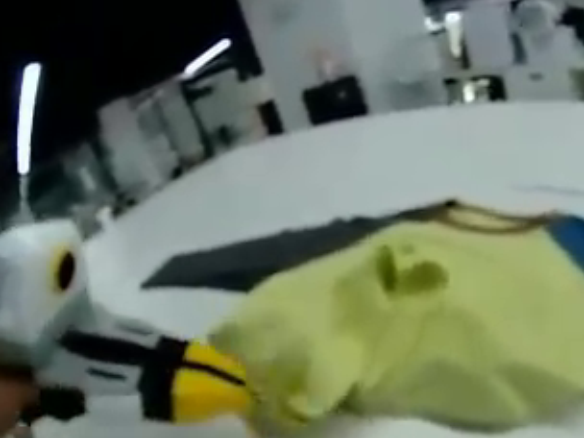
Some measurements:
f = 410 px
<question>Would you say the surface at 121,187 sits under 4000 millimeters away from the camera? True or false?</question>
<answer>false</answer>
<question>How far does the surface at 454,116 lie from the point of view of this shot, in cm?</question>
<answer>95.8 centimeters</answer>
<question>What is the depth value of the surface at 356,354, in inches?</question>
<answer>9.7 inches</answer>
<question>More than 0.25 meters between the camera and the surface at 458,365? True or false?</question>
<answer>false</answer>
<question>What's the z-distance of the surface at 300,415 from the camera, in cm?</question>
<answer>20.9 centimeters</answer>
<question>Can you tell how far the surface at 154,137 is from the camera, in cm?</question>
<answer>621.2 centimeters</answer>
